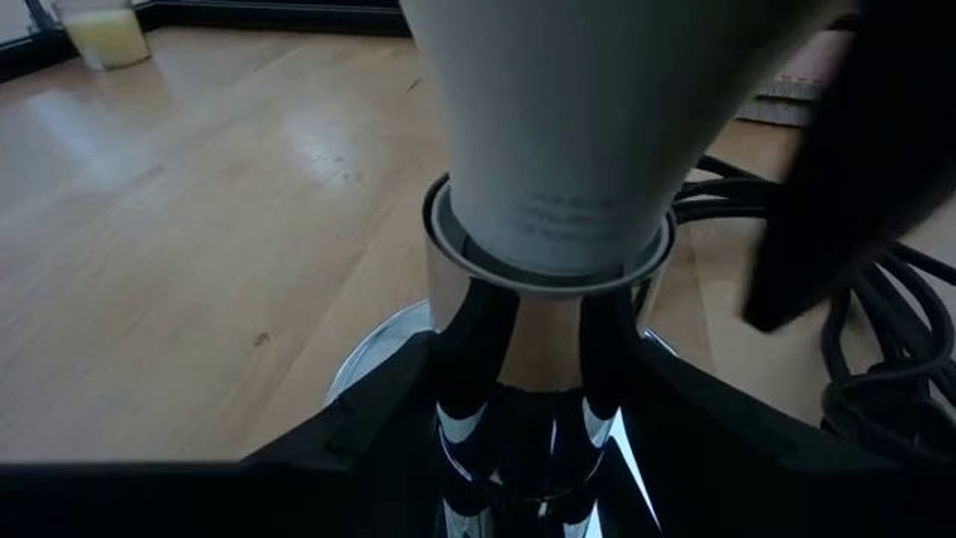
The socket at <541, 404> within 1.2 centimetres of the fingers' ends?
No.
